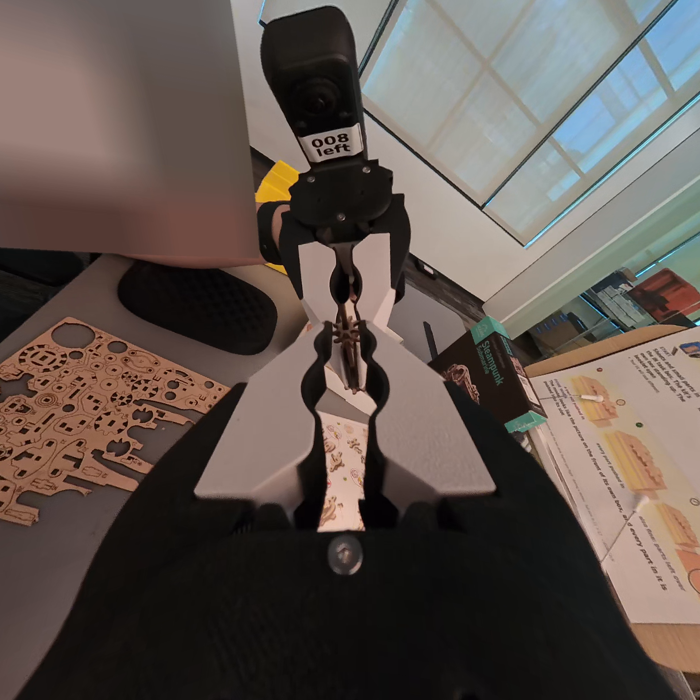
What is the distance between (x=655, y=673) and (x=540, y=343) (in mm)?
4125

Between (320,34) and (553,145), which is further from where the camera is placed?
(553,145)

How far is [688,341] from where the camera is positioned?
374 mm

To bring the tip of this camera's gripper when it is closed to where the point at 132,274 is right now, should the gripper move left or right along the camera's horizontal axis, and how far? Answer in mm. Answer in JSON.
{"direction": "left", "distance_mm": 256}

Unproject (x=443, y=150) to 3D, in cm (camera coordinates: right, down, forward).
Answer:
(80.5, -172.4, 253.7)

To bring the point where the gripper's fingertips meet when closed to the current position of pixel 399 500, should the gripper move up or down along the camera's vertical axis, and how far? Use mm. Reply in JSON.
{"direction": "down", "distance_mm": 50}

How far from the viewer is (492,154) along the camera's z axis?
256.0cm

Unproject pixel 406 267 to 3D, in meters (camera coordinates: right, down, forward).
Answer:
(0.581, -0.843, 3.011)

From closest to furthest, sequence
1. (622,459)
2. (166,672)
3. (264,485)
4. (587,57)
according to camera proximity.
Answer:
(166,672) → (264,485) → (622,459) → (587,57)

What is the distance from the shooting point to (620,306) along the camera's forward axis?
296.0 centimetres

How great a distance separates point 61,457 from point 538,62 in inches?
130.73

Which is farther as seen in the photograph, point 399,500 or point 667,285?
point 667,285

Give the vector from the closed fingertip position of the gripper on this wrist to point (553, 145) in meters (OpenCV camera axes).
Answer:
(1.744, -1.742, 2.365)

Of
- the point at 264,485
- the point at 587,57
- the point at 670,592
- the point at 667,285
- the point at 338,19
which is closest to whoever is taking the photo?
the point at 264,485

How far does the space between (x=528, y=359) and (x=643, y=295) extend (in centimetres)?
124.3

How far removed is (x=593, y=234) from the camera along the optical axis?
2.787m

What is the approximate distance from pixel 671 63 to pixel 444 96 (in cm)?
163.6

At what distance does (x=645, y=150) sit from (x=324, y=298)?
3797 millimetres

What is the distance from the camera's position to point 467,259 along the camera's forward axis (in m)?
3.216

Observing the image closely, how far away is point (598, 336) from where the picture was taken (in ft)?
10.455

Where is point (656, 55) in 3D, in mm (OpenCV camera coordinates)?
(2213, -2131, 2123)

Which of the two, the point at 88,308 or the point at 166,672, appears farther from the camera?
the point at 88,308

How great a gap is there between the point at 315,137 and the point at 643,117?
3.694 m

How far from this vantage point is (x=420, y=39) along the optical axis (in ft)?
6.756

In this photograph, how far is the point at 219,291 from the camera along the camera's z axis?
404 millimetres

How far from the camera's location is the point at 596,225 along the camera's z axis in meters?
2.787

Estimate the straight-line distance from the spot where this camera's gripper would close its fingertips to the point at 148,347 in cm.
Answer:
28.0
